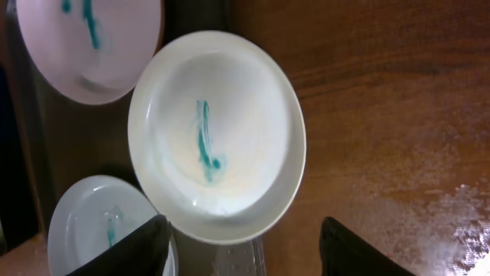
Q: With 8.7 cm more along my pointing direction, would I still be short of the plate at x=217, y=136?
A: yes
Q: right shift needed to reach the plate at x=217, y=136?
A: no
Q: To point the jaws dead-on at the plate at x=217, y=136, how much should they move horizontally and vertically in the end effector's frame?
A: left 2.5 cm; down 2.7 cm
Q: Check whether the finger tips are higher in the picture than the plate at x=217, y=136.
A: no
